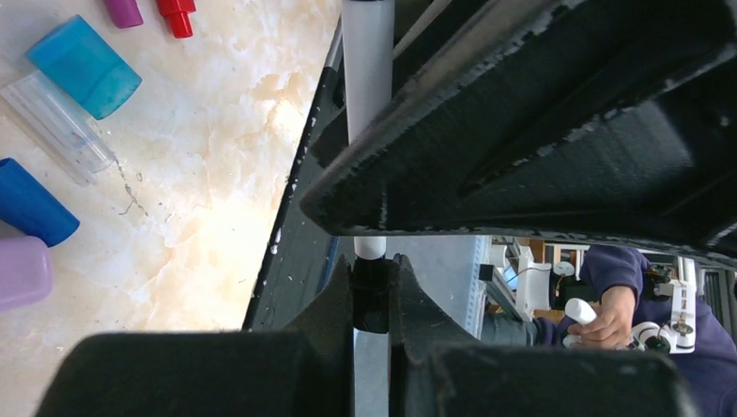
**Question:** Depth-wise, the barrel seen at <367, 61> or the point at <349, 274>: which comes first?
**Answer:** barrel seen at <367, 61>

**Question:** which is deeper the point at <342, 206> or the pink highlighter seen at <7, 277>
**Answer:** pink highlighter seen at <7, 277>

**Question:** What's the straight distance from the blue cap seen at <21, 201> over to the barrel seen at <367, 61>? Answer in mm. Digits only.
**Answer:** 135

